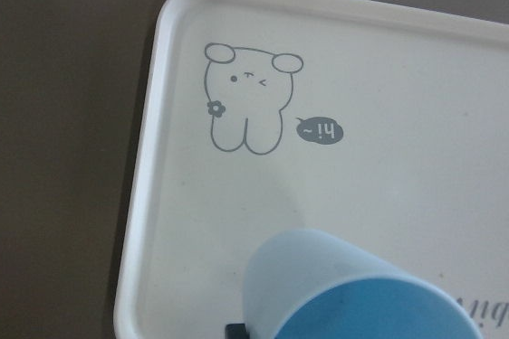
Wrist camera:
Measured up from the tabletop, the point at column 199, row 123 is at 0 centimetres.
